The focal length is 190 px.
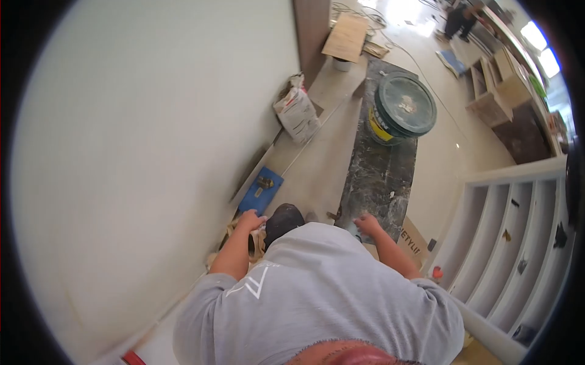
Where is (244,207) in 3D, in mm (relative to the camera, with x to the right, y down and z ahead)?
(-381, 168, 1335)

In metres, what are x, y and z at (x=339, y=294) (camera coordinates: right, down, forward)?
(0.057, 0.147, 0.212)

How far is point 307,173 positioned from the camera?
1467mm

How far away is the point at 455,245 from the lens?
1144mm

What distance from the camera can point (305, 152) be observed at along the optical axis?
1.45 m

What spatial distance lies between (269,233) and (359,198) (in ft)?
1.68

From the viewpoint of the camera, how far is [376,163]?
37.56 inches

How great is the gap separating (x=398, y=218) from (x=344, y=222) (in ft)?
1.04

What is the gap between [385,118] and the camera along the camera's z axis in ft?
2.20

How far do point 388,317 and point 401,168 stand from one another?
0.94 m

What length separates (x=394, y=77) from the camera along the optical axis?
640mm

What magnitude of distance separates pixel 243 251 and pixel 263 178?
85.3cm

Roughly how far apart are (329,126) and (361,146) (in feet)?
1.75

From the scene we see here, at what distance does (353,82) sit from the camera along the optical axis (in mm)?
1337

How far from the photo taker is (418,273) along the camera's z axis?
1.22 meters

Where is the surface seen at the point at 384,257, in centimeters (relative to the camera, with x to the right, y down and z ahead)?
(29.2, 24.2, 53.4)

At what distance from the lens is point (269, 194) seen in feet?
4.31

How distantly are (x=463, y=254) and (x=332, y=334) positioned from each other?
5.845 feet
